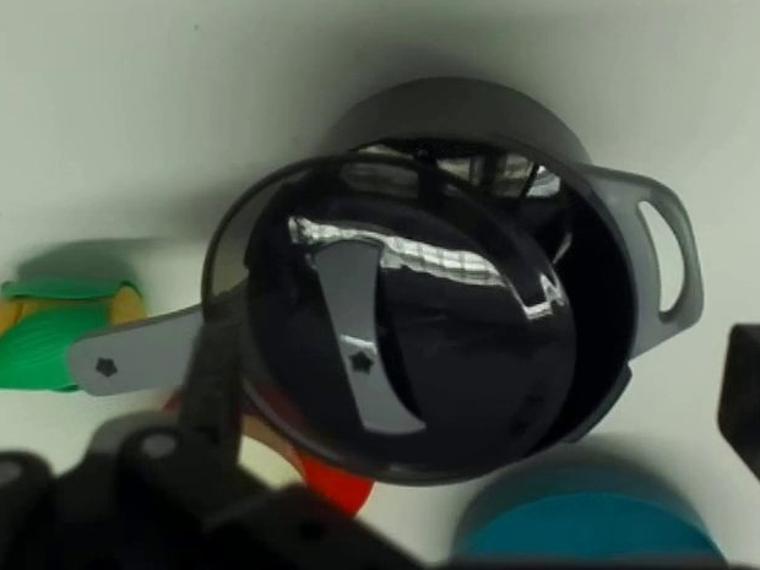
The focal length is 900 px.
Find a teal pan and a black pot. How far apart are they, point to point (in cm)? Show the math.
Teal pan: pixel (587, 527), depth ≈ 35.7 cm
Black pot: pixel (452, 114), depth ≈ 26.5 cm
Gap across the image ≈ 16.6 cm
Depth gap = 35.7 - 26.5 = 9.2 cm
Distance = sqrt(gap across the image^2 + depth gap^2) = sqrt(16.6^2 + 9.2^2) = 19.0 cm
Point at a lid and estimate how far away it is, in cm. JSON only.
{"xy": [486, 334], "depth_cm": 25.3}
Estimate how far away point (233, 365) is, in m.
0.143
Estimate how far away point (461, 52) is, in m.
0.321
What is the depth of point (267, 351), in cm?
28.1
